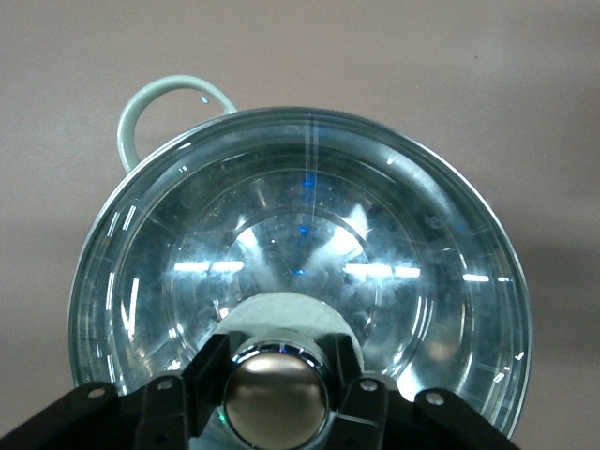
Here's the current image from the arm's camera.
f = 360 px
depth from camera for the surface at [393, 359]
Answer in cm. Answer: Roughly 20 centimetres
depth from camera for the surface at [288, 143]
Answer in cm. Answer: Roughly 18 centimetres
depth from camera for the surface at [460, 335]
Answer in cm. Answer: Roughly 19 centimetres
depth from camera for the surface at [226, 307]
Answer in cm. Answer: Roughly 21 centimetres
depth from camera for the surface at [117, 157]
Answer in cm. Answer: Roughly 32 centimetres
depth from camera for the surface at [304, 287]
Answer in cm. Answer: Roughly 21 centimetres
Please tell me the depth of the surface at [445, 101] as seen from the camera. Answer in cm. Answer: Roughly 31 centimetres
